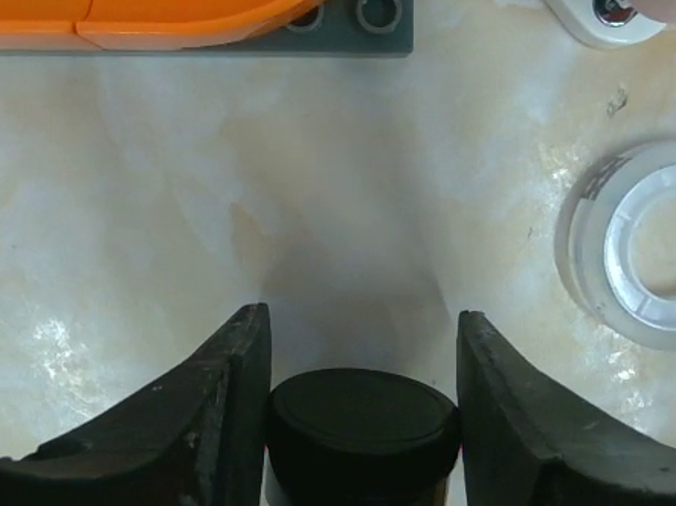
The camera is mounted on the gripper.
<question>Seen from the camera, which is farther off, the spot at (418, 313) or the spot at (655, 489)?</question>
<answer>the spot at (418, 313)</answer>
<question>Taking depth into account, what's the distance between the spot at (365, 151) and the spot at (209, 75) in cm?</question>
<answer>3.9 cm</answer>
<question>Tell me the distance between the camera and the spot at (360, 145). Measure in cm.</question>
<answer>15.1 cm</answer>
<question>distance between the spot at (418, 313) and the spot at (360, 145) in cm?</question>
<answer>4.2 cm</answer>
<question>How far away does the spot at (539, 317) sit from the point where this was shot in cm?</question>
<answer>16.0 cm</answer>
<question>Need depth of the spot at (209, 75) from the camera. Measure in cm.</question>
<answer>14.8 cm</answer>
